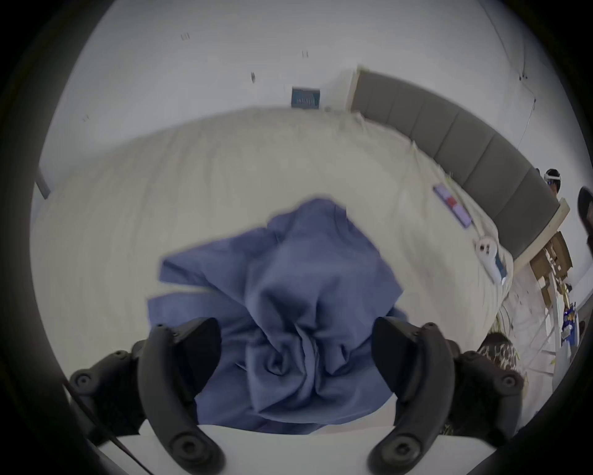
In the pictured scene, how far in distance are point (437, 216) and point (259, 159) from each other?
472 mm

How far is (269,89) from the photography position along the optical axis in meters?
0.711

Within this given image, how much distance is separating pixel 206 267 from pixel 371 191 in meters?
0.354

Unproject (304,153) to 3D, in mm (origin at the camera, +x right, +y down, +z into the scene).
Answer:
(18, -219, 422)

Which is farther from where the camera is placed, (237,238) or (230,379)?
(237,238)

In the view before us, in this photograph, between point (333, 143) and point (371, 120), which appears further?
point (371, 120)

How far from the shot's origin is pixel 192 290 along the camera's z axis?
0.197 meters

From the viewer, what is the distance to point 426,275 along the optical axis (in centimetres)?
25.5

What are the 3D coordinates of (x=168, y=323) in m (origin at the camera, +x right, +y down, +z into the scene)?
(-0.160, 0.107, 0.163)

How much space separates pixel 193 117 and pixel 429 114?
109.2 centimetres

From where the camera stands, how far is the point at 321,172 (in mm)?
378

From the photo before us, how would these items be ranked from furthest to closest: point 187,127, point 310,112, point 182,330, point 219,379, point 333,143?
point 310,112 → point 187,127 → point 333,143 → point 219,379 → point 182,330

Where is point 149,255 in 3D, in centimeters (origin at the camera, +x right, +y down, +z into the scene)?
(-23.1, 2.7, 20.8)

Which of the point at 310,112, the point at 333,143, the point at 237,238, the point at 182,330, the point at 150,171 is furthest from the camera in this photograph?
the point at 310,112

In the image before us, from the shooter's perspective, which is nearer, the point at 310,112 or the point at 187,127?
the point at 187,127

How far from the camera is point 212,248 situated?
22.9 cm

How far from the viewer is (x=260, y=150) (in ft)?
1.362

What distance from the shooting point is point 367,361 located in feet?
0.488

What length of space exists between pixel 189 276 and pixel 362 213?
1.010 feet

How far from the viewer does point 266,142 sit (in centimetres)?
44.8

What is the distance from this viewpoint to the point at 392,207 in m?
0.340

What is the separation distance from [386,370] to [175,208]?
0.356 metres
